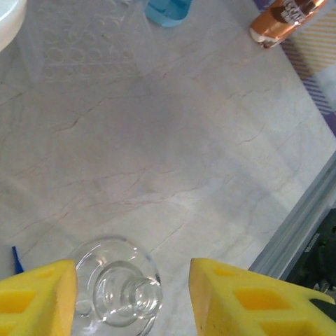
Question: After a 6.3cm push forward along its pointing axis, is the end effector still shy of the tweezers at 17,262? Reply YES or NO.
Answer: YES

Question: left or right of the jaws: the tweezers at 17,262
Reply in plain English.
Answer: Left, no doubt.

